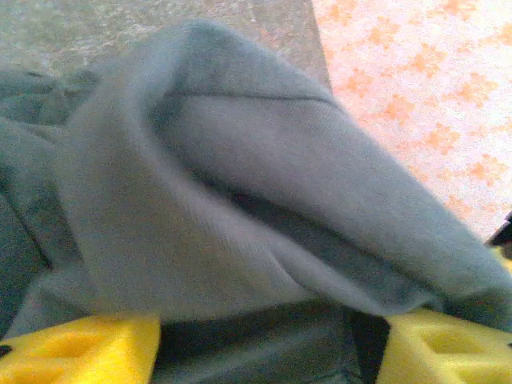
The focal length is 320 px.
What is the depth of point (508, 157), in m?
0.532
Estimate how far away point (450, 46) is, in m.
0.528
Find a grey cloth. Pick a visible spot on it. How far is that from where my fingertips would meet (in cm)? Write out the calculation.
Where the fingertips would meet: pixel (256, 309), depth ≈ 9.4 cm
Grey cloth: pixel (225, 192), depth ≈ 8.3 cm
Forward = object depth − fingertip depth = 8.3 − 9.4 = -1.1 cm
Right of the fingertips ≈ -0.8 cm
Down from the fingertips ≈ -3.5 cm
Straight-line distance = √(forward² + right² + down²) = √((-1.1)² + (-0.8)² + (-3.5)²) = 3.8 cm
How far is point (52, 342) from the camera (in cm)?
6.9
